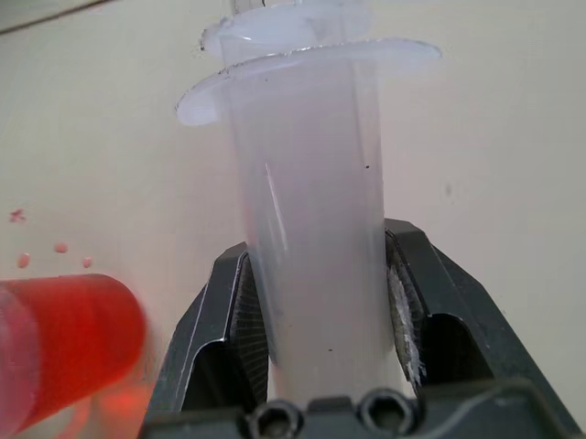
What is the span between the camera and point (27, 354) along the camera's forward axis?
0.14 metres

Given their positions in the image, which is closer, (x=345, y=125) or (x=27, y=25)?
(x=345, y=125)

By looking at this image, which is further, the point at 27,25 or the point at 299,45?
the point at 27,25

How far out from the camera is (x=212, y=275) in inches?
2.87

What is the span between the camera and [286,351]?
0.257 feet

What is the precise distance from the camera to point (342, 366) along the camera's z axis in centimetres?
7.9

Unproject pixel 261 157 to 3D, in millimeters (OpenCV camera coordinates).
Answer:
(-5, -12, 71)

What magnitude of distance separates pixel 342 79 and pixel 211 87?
26 mm

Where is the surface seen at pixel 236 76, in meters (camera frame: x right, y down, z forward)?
(-0.010, -0.027, 0.069)

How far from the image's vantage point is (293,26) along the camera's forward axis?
6.9 centimetres

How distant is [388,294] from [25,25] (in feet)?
0.96

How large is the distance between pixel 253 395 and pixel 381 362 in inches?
1.18

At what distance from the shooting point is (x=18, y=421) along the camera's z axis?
141 mm

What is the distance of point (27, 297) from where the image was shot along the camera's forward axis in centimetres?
14.8

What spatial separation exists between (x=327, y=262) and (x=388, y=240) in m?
0.01

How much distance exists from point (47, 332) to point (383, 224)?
147mm

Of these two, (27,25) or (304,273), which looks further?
(27,25)

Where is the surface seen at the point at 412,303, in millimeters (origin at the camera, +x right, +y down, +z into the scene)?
(22, 15, 64)

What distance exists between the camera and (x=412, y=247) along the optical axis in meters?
0.07

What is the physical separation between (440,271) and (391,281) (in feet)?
0.04

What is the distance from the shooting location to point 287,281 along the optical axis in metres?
0.07
